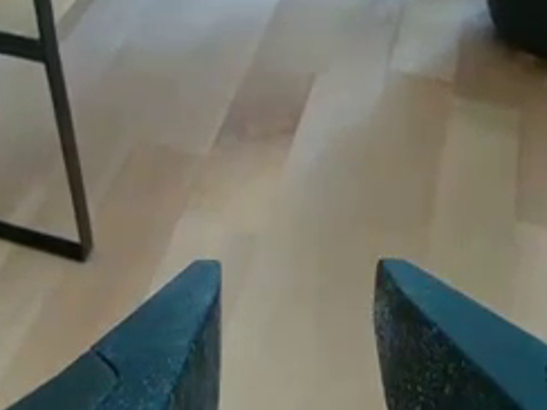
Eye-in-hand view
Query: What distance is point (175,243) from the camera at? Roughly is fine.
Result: About 41 centimetres from the camera.
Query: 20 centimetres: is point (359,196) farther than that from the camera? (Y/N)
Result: Y.
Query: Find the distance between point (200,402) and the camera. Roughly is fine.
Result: Maybe 8 centimetres.
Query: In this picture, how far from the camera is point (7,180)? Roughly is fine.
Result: Estimated at 43 centimetres.
